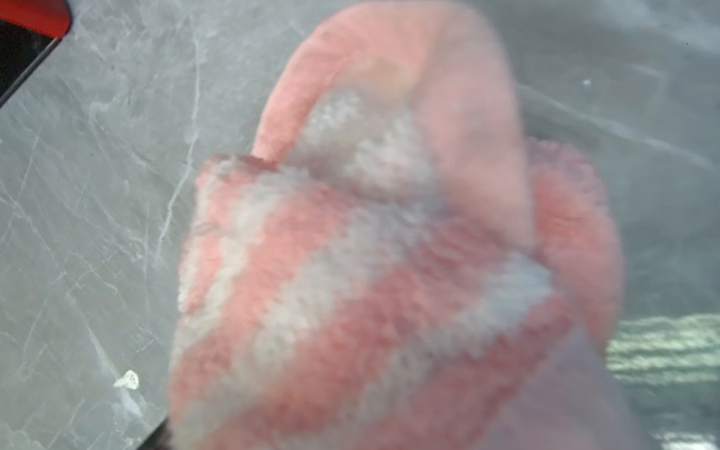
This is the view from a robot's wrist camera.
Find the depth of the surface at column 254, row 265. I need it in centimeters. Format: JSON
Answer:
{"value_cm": 7}
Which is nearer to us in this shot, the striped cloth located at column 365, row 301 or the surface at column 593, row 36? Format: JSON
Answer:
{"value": "striped cloth located at column 365, row 301"}
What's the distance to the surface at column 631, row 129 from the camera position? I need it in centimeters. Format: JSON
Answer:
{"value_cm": 12}
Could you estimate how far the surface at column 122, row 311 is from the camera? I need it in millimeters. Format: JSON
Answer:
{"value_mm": 173}
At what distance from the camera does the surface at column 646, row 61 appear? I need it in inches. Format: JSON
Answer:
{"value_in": 5}
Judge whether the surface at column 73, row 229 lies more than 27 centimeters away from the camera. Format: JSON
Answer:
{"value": false}
